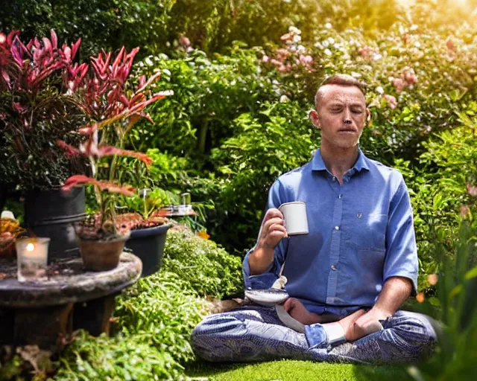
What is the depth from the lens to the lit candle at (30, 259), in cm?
249.2
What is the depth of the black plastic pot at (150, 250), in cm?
341.0
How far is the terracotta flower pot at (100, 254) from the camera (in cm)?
253.7
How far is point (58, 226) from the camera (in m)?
2.879
